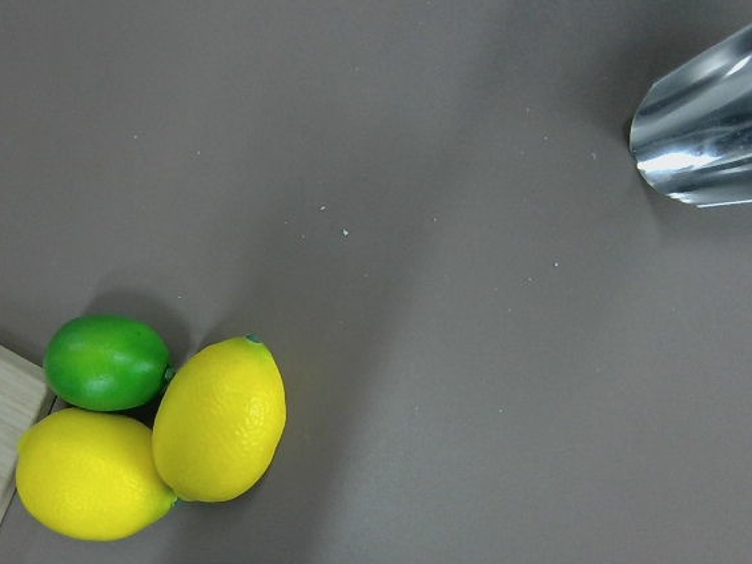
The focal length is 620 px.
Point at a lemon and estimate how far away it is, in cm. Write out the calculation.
Position in the image: (220, 419)
Edges: (186, 501), (255, 341)
Size in pixels = √((255 − 186)² + (501 − 341)²) = 174 px
Real size ≈ 9.0 cm
Depth = focal length × real size / size in pixels = 620 × 9.0 / 174 = 32.1 cm
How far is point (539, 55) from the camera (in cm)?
34.3
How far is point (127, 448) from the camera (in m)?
0.330
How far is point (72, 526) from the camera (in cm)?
31.7
